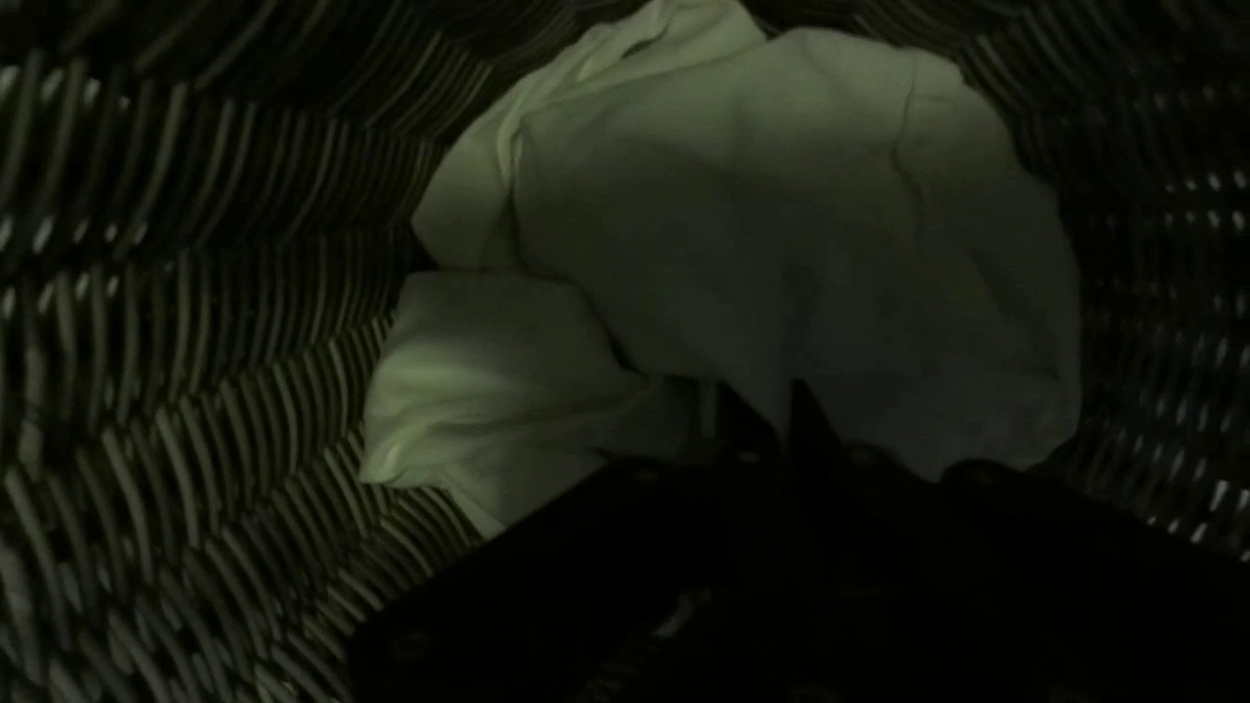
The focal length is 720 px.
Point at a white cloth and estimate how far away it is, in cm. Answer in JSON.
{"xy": [783, 203], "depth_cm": 17.8}
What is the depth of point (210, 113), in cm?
11.4
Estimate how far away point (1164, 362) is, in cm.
17.5
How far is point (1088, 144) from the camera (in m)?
0.172
